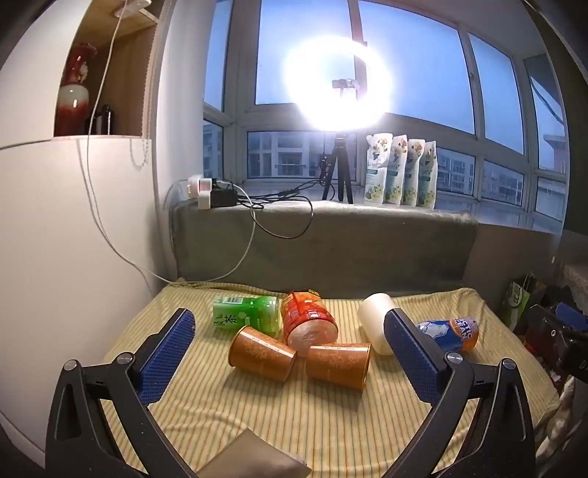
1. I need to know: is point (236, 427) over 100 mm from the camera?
yes
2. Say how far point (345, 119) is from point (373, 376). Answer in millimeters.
555 mm or so.
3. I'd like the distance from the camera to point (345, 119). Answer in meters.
It's roughly 0.496 m from the lens.
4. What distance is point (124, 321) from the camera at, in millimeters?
It's 377 mm away.
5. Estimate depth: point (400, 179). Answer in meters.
Looks like 0.601 m.
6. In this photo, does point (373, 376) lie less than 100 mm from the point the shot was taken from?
no
